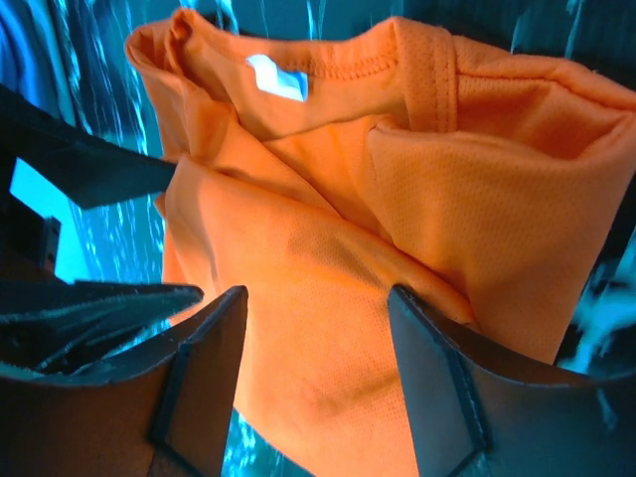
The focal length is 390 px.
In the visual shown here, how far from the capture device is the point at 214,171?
0.200 meters

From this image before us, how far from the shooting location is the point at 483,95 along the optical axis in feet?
0.344

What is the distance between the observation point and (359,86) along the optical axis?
136 millimetres

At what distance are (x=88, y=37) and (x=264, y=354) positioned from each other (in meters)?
0.313

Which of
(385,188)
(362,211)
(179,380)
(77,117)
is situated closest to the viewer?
(179,380)

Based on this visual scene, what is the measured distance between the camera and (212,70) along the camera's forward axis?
198 millimetres

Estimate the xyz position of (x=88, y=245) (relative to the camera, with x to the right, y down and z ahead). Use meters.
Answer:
(-0.396, 0.005, 0.656)

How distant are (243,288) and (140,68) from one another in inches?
5.99

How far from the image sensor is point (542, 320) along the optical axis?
0.110m

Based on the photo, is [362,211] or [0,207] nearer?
[362,211]

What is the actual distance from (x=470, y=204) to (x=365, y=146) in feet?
0.152

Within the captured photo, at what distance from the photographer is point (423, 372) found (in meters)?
0.104

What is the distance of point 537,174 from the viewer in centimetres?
9.4

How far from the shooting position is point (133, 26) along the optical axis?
258 mm

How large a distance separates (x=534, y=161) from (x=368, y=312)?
8.7 centimetres

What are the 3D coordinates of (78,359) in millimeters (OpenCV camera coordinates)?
(-127, 61, 201)

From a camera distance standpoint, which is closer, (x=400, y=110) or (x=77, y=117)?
(x=400, y=110)

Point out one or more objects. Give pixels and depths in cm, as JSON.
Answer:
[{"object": "collar", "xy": [327, 60], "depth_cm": 14.0}]
